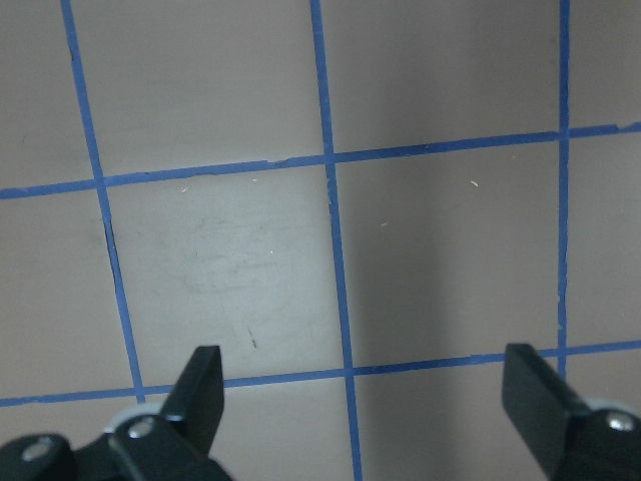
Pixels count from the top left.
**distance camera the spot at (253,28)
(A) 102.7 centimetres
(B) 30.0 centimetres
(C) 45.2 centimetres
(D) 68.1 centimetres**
(C) 45.2 centimetres

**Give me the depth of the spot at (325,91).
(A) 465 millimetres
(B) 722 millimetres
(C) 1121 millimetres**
(A) 465 millimetres

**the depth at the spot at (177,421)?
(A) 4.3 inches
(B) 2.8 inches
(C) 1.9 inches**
(A) 4.3 inches

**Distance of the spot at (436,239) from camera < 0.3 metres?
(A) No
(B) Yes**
(A) No

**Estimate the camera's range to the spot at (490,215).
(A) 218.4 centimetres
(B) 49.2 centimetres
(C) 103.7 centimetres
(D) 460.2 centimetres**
(B) 49.2 centimetres

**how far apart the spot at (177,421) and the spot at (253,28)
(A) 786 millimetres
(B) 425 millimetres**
(B) 425 millimetres

